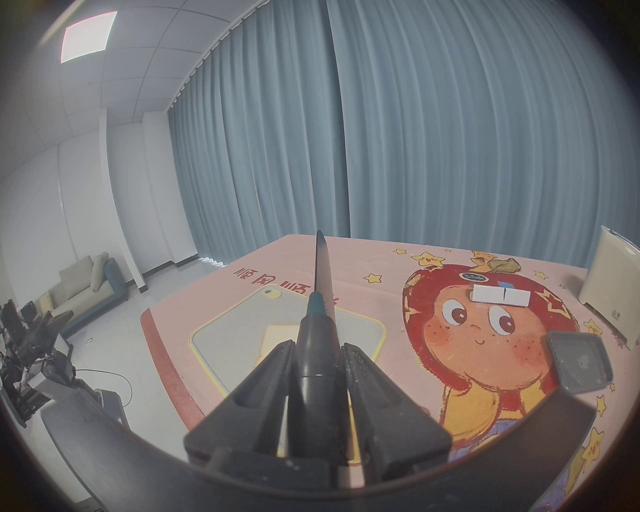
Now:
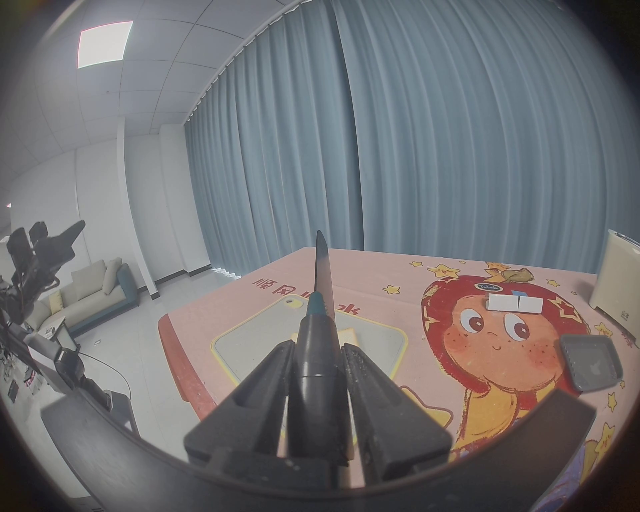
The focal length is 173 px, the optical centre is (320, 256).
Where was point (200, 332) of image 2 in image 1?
[179, 326]
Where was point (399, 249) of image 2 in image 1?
[385, 237]
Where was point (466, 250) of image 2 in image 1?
[453, 238]
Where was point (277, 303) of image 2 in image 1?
[256, 294]
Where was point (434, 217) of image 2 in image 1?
[422, 204]
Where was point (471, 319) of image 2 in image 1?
[454, 310]
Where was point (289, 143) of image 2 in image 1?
[275, 128]
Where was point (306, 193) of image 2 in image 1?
[291, 180]
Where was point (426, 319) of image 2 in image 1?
[407, 310]
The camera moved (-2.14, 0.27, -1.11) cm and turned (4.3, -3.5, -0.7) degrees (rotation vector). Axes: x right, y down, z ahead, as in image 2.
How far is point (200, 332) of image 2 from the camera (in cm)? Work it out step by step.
In image 1: (179, 326)
Lens distortion: too large to triangulate
Estimated depth ≈ 27.1 cm
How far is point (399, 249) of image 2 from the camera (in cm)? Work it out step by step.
In image 1: (385, 237)
Lens distortion: small
Without the rotation = (385, 237) rotated by (-4.3, 3.5, 0.7) degrees = (397, 251)
Parallax in x = 397 - 399 = -2 px, too small to triangulate
Estimated depth ≈ 98.2 cm
